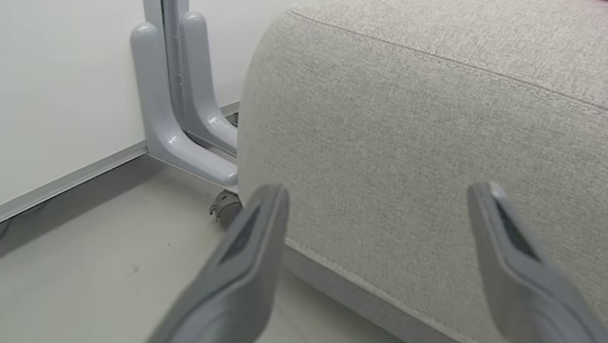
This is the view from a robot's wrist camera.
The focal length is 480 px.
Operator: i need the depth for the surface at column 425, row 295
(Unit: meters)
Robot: Along the camera's viewing axis, the surface at column 425, row 295 is 0.388 meters out.
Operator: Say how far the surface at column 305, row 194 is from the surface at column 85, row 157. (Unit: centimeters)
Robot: The surface at column 85, row 157 lies at a distance from the surface at column 305, row 194 of about 35.1 centimeters.
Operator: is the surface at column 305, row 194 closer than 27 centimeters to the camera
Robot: no
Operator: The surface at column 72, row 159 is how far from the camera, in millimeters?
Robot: From where the picture was taken, the surface at column 72, row 159 is about 642 millimeters away.
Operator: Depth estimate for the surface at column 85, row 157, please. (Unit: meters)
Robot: The distance between the lens and the surface at column 85, row 157 is 0.657 meters.
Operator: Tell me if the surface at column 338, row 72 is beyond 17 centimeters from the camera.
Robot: yes
